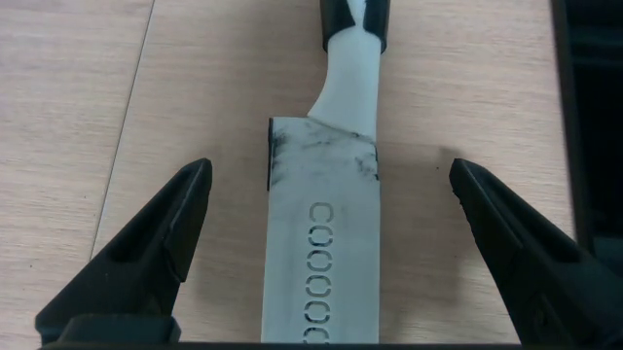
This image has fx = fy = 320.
Weighing the surface at column 431, row 283 against the surface at column 550, row 14 for camera distance, the nearer is the surface at column 431, row 283.
Weighing the surface at column 51, row 94 against the surface at column 392, row 225 for camera distance, the nearer is the surface at column 392, row 225.
The distance between the lens and the surface at column 394, row 110 is 15cm.
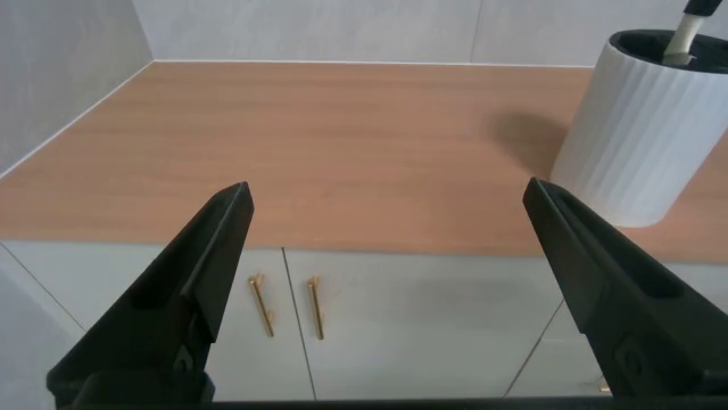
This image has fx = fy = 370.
Weighing the surface at column 685, row 140 against the surface at column 32, row 335 for camera distance, the nearer is the surface at column 685, row 140.
Weighing the surface at column 315, row 66 against the surface at column 288, row 218 for camera distance, the nearer is the surface at column 288, row 218.
The distance between the lens and the surface at column 505, row 371 is 70cm.
